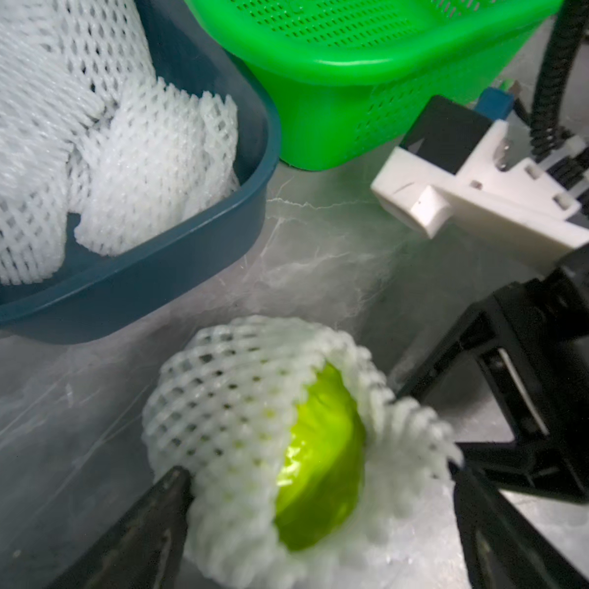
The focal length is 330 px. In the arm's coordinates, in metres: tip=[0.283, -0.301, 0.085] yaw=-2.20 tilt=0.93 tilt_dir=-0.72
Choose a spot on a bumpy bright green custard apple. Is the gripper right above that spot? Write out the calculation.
Bumpy bright green custard apple: pixel (322, 460)
Spot straight below the gripper: (312, 477)
Offset right in the image ~ -0.003 m
Offset up in the image ~ 0.005 m
Image right, in the arm's axes = (cos(yaw), sin(yaw)) = (cos(-2.20), sin(-2.20)) = (-0.589, -0.808)
Image up, in the arm's axes = (-sin(yaw), cos(yaw)) = (0.808, -0.589)
Move = offset right * image right + offset up * image up = -0.003 * (-0.589, -0.808) + 0.005 * (0.808, -0.589) = (0.006, -0.001) m
Target = tip + move = (0.283, -0.301) + (0.006, -0.001) = (0.289, -0.302) m
Length of the move = sqrt(0.006**2 + (-0.001)**2) = 0.006 m
Lined up (within 0.02 m)? 0.006 < 0.02, so yes
